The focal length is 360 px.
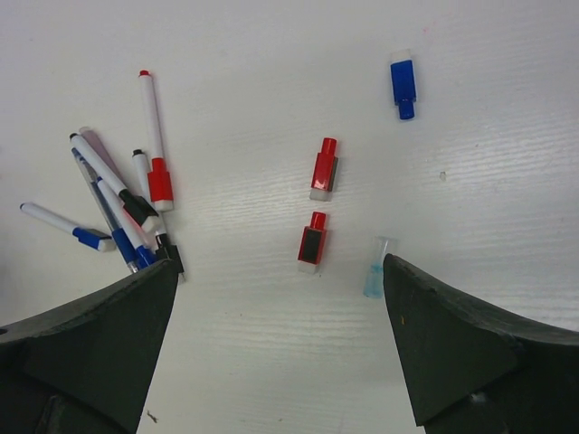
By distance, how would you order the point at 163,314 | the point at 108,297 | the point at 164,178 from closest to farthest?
the point at 108,297
the point at 163,314
the point at 164,178

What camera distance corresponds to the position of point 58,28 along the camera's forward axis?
0.311 metres

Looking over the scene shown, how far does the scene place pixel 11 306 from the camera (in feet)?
1.111

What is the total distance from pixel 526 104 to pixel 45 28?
0.386 m

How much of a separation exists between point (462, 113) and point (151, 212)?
22.0 cm

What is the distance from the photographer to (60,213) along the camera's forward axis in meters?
0.316

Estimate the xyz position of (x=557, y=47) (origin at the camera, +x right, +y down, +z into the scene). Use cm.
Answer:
(14.7, -9.5, 19.5)

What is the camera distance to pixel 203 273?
270mm

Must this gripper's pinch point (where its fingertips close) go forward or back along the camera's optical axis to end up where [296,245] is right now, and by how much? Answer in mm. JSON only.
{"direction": "forward", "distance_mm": 97}

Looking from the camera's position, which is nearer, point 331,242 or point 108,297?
point 108,297

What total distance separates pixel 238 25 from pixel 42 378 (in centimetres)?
25.3

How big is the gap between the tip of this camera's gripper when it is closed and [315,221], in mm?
89

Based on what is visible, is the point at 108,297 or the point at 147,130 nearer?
the point at 108,297

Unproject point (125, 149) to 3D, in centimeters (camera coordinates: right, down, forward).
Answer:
(-13.6, -5.7, 29.1)

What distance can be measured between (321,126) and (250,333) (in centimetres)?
15.5

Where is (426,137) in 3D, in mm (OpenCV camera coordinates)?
(83, -50, 218)

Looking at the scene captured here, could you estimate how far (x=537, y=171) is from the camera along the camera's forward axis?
7.85 inches

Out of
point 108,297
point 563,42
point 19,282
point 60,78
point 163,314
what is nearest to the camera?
point 108,297

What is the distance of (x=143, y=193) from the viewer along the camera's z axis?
0.284m

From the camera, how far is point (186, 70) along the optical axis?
27.0 centimetres

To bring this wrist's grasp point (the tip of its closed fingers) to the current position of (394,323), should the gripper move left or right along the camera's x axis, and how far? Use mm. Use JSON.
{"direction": "right", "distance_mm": 44}

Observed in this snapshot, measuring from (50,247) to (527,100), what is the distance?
15.11 inches

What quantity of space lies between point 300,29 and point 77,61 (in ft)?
0.661

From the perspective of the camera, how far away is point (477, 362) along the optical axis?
0.074 m

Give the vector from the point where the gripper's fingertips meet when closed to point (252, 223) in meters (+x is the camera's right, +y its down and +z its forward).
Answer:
(-0.022, -0.016, 0.107)

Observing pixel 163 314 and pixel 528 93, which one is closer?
pixel 163 314

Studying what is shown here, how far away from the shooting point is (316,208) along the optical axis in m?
0.241
